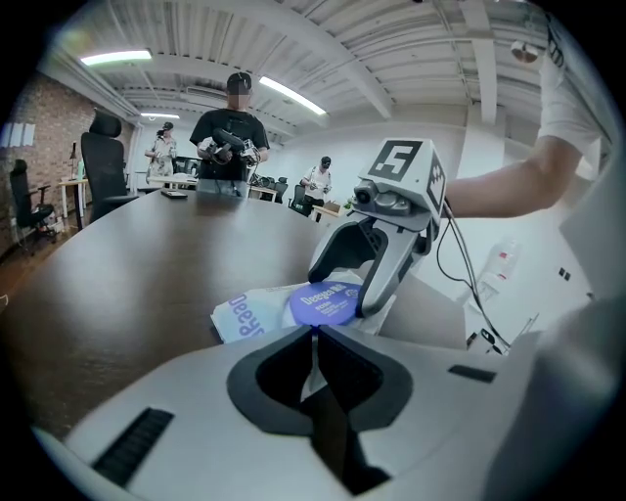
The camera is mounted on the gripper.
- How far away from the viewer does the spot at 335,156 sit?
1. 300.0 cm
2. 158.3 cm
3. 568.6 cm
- 1
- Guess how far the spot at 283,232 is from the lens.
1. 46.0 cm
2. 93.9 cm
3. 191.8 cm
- 1
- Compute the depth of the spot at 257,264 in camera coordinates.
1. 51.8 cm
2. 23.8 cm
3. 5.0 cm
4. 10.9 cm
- 2
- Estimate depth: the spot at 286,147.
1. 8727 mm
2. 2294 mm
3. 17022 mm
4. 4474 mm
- 4
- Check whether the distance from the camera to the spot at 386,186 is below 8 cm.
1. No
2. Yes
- 1
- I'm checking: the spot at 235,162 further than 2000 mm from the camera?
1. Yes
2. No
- 2
